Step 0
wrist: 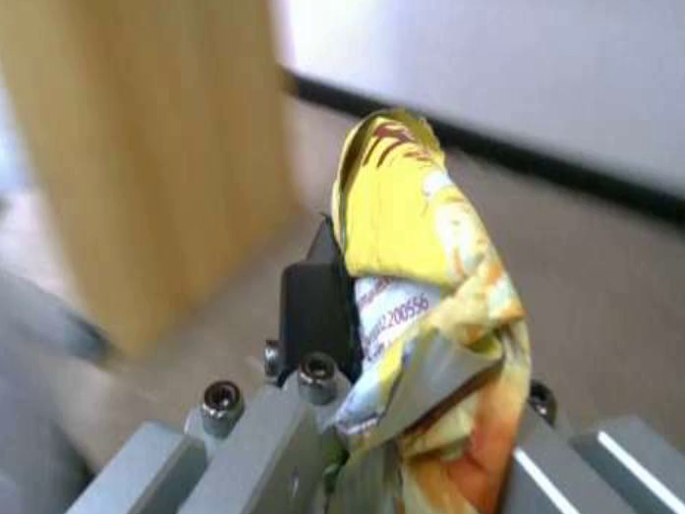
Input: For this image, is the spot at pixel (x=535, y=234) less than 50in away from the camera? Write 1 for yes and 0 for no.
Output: 1
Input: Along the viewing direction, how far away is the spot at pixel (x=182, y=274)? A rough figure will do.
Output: Approximately 27in
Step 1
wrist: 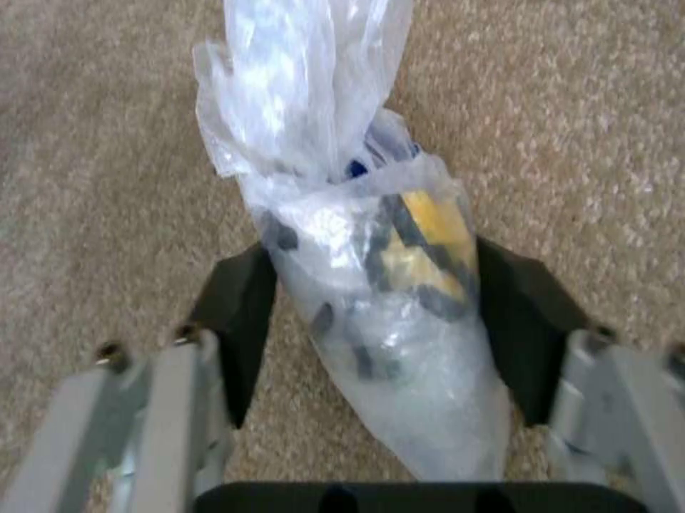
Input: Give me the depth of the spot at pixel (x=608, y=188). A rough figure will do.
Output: Approximately 5in
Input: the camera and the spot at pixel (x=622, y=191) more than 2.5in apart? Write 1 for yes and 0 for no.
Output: 1
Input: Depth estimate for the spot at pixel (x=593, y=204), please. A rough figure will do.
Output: Approximately 5in
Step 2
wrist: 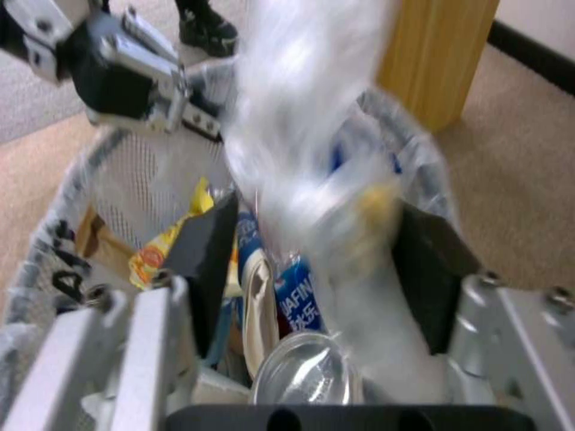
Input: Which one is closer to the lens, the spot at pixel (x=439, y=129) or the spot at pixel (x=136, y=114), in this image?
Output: The spot at pixel (x=136, y=114)
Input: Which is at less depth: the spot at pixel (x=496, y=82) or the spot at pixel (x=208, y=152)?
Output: The spot at pixel (x=208, y=152)
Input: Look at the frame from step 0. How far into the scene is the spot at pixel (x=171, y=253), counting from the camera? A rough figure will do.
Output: Approximately 27in
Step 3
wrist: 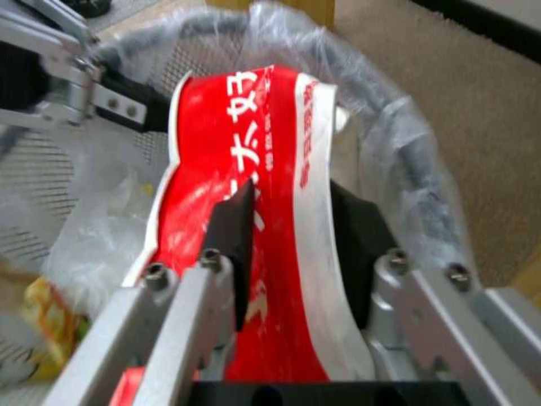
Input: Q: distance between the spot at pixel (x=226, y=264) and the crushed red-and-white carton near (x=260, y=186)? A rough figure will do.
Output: Approximately 2in
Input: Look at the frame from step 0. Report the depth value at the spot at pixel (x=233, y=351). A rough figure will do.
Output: Approximately 26in
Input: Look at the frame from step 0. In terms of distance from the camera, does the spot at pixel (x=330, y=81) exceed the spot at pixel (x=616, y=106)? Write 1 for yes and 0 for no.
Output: 1
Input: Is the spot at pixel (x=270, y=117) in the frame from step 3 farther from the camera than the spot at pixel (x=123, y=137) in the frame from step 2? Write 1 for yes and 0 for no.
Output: 0
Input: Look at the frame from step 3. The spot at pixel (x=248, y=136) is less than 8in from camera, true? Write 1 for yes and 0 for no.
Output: 1
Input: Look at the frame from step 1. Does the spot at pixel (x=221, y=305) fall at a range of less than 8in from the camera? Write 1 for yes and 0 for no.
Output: 1
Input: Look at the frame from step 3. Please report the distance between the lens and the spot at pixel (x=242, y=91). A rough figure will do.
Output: Approximately 6in
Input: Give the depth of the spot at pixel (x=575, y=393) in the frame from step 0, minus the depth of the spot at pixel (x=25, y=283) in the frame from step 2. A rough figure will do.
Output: 19in
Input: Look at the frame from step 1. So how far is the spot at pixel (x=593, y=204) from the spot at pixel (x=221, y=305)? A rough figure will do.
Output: Approximately 6in
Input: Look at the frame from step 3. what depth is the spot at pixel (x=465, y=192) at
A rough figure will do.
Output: Approximately 23in
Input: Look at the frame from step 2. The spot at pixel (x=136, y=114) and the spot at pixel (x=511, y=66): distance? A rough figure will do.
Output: Approximately 38in
